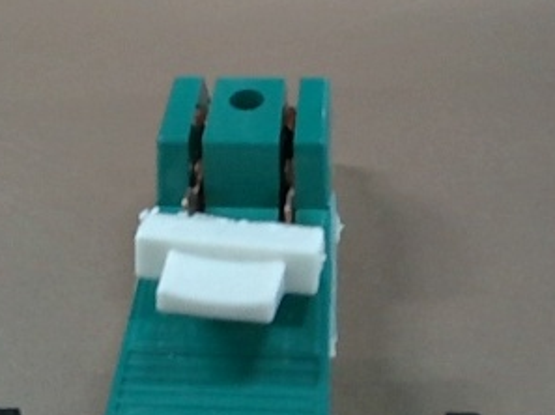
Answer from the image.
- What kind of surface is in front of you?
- It is a plain, brownish surface.
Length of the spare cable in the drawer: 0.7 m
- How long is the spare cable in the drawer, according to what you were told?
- 0.7 m
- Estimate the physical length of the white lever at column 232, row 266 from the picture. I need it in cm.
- 3.7 centimetres
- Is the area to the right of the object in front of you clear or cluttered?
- Clear
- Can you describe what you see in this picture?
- A green plastic device with a white sliding or lever-like piece across it, two slots with coppery metal inside and a round hole near the top, seen against a plain brown background.
